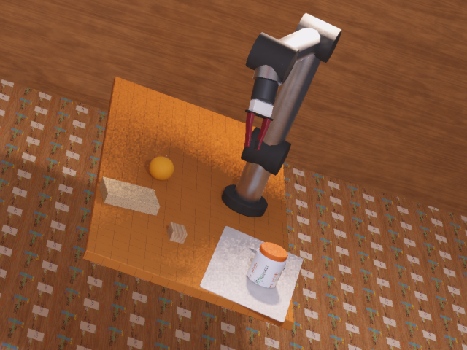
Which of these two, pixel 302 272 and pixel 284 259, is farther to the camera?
pixel 302 272

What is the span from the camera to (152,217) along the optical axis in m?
5.186

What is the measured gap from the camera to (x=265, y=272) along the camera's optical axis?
16.479 feet

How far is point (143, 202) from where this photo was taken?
5176 millimetres

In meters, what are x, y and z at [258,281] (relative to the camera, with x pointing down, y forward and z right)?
(0.298, 5.036, 0.070)

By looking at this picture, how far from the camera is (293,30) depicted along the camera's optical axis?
7.654m

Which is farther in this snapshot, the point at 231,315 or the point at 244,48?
the point at 244,48

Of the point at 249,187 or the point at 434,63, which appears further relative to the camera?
the point at 434,63

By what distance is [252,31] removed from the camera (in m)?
7.629

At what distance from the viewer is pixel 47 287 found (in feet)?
19.988

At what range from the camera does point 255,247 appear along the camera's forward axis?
526.7 centimetres

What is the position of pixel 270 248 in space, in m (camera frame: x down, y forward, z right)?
(0.205, 5.042, 0.103)

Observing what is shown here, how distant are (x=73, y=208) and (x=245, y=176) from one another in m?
1.423

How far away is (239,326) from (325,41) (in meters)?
1.467

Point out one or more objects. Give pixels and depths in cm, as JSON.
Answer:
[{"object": "jar", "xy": [267, 265], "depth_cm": 501.5}]

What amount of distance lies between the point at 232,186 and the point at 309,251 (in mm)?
1710

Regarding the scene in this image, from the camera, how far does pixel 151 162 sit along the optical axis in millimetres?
5426

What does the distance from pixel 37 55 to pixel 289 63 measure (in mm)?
2652
